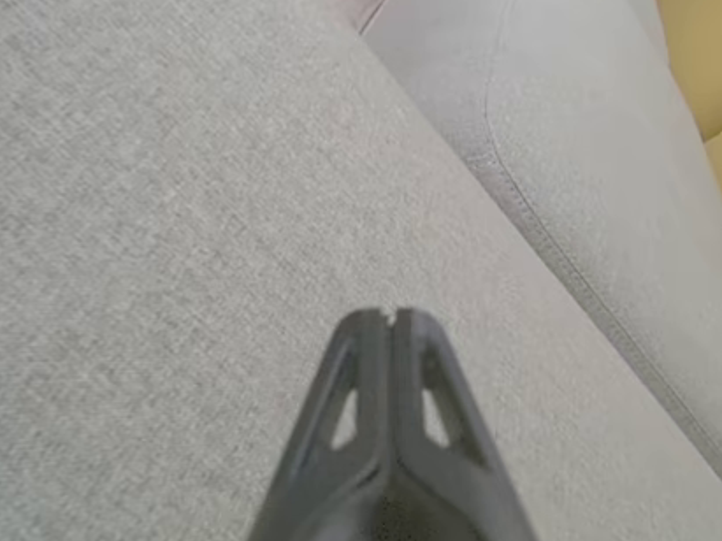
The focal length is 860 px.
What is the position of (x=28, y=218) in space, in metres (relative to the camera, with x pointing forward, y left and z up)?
(0.173, 0.066, 0.010)

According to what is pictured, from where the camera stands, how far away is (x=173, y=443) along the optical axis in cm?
17.5

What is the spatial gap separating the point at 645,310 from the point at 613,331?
1.46 inches

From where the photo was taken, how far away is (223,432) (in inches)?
7.32

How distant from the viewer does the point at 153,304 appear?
0.617 feet

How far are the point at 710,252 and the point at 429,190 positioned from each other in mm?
615

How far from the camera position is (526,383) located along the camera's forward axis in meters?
0.314

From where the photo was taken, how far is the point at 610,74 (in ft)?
3.038

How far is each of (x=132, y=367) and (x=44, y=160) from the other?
0.158 feet

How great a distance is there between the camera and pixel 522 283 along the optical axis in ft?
1.237

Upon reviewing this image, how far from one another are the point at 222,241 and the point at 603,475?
0.189 meters

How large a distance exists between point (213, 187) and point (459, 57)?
1.767 ft

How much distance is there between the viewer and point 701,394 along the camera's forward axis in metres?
0.682

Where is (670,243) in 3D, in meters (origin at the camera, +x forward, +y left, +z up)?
(0.745, -0.269, 0.024)

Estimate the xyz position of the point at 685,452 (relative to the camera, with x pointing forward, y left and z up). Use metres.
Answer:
(0.447, -0.170, -0.095)

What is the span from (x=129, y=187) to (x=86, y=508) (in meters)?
0.077

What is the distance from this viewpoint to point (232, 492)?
0.593 ft

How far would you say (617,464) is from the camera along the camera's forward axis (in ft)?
1.132
